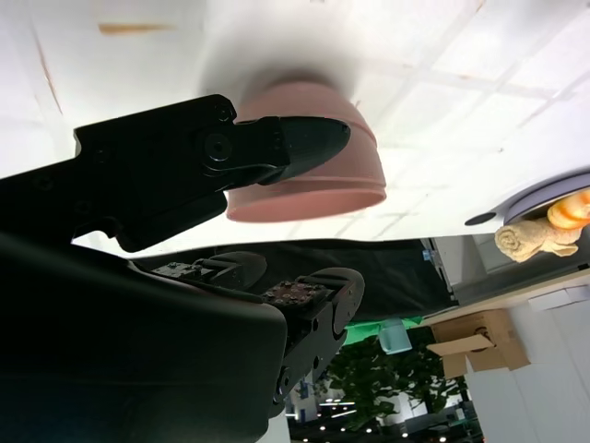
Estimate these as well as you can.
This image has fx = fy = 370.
### how far is it the spot at pixel (205, 156) to the spot at pixel (360, 380)
Use centimeters.
449.5

### Check if the spot at pixel (400, 126) is closer to camera than the spot at pixel (75, 108). (yes/no)
No

### For this image, determine the depth of the spot at pixel (39, 39). Use centimeters.
21.1

### Distance of the spot at pixel (205, 156) from the lens (centimeters)?
9.4

### Given the spot at pixel (360, 380) and the spot at pixel (500, 203), return the one farther from the camera.
spot at pixel (360, 380)

